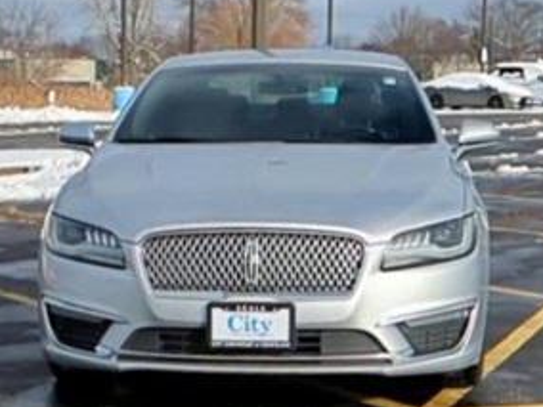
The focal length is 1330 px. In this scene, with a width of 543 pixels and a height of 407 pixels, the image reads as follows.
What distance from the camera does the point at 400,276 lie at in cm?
517

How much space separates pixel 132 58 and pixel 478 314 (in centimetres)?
6198

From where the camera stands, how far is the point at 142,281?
202 inches

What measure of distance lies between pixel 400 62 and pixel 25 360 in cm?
271

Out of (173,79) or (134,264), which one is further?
(173,79)

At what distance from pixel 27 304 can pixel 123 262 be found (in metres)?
3.16

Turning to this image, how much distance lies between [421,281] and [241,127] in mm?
1774

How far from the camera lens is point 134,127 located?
673 centimetres

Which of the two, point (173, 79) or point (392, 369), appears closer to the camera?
point (392, 369)

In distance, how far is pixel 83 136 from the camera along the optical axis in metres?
7.01

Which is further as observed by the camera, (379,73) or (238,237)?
(379,73)

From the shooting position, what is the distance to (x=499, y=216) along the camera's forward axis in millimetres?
13258

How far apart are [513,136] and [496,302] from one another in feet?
66.5

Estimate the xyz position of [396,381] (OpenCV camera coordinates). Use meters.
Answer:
(0.58, 0.82, 6.10)

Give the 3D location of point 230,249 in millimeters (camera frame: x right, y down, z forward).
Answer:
(-159, 177, 5117)

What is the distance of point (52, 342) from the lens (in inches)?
216

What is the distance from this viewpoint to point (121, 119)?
6884 millimetres

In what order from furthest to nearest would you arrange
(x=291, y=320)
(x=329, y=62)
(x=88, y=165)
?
(x=329, y=62) → (x=88, y=165) → (x=291, y=320)

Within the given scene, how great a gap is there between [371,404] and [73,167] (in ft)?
44.6

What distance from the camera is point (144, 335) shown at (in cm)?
516

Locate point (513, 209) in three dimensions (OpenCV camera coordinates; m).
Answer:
(2.54, 0.06, 14.00)

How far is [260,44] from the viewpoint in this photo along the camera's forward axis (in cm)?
2033

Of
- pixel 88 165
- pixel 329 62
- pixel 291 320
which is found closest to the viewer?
pixel 291 320
